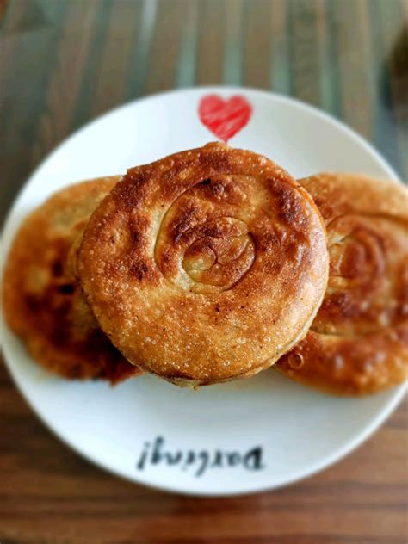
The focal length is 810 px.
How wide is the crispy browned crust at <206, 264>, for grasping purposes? approximately 10.0 cm
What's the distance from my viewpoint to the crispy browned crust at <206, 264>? approximately 33.4 cm
